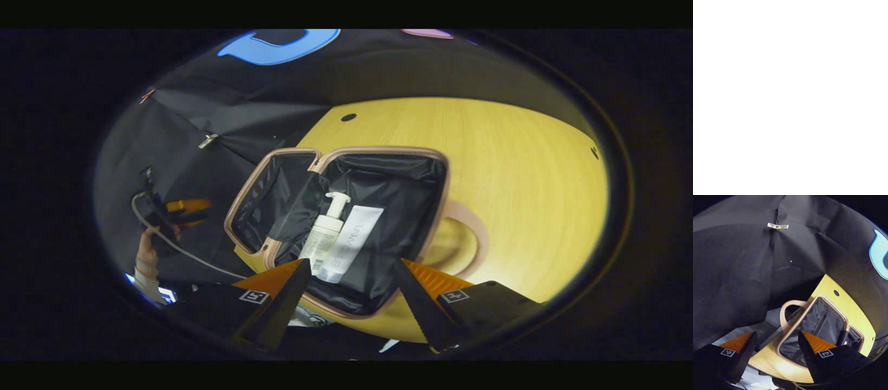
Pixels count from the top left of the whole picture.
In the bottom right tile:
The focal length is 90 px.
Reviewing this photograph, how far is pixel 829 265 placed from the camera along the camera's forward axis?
578mm

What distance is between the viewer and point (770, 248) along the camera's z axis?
0.39 metres

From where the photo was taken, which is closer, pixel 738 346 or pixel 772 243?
pixel 738 346

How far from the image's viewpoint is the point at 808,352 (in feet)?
0.27

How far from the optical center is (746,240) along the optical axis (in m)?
0.26

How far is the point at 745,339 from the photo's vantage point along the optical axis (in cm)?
9.5

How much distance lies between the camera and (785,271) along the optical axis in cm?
59.4

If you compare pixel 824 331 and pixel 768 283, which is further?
pixel 768 283

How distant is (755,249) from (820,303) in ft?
1.29

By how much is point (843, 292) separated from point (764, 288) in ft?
1.96

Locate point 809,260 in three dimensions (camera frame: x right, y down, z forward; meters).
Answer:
(0.134, -0.250, 0.573)

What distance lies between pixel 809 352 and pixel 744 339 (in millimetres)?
92

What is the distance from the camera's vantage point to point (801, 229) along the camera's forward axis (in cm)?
35.9

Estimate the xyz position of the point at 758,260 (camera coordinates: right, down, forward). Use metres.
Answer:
(-0.152, -0.178, 0.377)

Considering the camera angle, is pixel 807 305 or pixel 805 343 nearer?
pixel 805 343

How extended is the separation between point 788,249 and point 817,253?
200 mm

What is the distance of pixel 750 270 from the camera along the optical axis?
0.38 metres
